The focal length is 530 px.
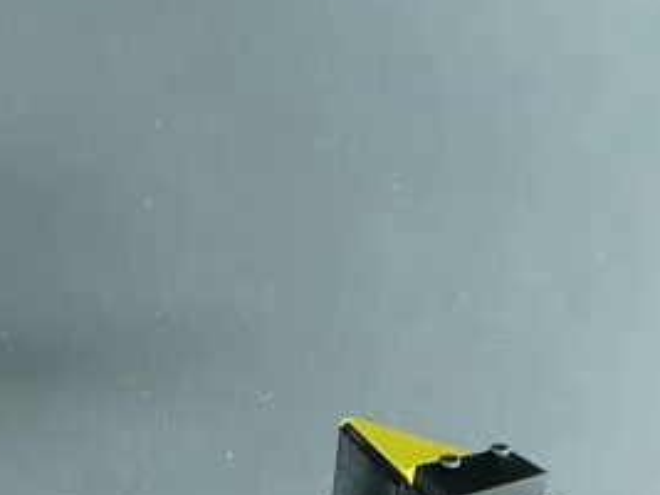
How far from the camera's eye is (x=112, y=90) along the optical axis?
225 mm

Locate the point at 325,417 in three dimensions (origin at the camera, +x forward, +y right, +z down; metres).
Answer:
(0.272, 0.001, 0.089)

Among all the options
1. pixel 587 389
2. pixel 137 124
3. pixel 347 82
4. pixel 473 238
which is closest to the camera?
pixel 137 124

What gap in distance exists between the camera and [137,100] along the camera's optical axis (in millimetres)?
230

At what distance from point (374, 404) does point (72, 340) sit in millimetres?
165

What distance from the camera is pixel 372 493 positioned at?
0.10 meters

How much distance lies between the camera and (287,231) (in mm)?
262

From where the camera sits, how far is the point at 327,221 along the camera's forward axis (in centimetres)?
27.1

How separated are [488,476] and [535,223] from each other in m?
0.28

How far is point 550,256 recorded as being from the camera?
343 millimetres

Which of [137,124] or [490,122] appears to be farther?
[490,122]

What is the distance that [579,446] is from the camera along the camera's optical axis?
37.0cm

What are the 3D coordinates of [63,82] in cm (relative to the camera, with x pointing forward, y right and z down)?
(21.5, -12.2, -8.0)

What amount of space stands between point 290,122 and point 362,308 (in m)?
0.10

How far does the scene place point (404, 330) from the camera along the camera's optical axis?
0.955 feet

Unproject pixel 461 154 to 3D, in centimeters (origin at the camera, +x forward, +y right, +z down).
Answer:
(30.9, 8.2, -5.4)

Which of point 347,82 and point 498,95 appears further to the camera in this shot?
point 498,95

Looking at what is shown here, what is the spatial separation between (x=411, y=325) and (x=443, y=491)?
21.8cm

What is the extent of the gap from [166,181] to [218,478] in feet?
0.50

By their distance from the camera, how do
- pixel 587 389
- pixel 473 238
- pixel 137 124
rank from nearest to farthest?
pixel 137 124 < pixel 473 238 < pixel 587 389

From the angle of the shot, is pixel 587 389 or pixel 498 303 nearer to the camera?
pixel 498 303

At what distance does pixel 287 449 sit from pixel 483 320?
0.14 metres

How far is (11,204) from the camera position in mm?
205
